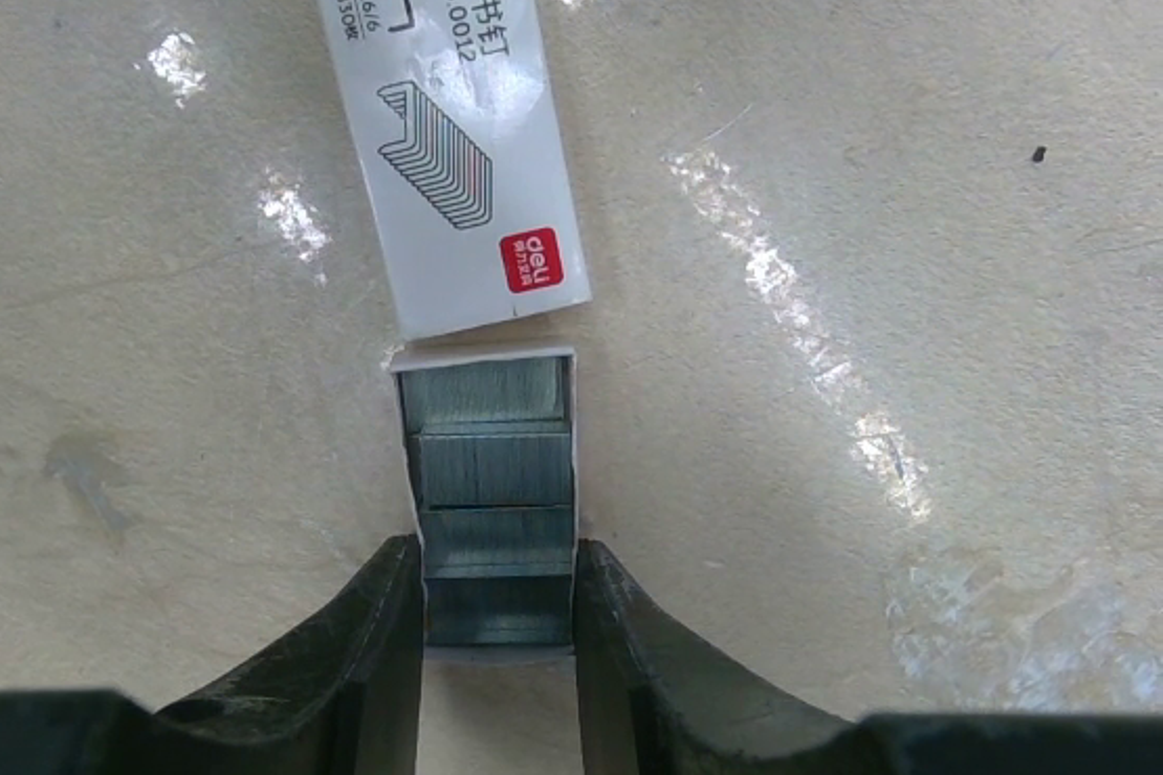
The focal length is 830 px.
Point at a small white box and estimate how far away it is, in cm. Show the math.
Pixel: (430, 21)
Opposite edges: (358, 154), (554, 110)
Apparent size = sqrt((554 - 358)^2 + (154 - 110)^2) = 201 px
Actual size: about 2.9 cm
Depth = focal length * actual size / apparent size = 830 * 2.9 / 201 = 12.0 cm
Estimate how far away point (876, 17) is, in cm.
12.5
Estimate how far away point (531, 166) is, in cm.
12.0
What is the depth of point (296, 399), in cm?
14.8
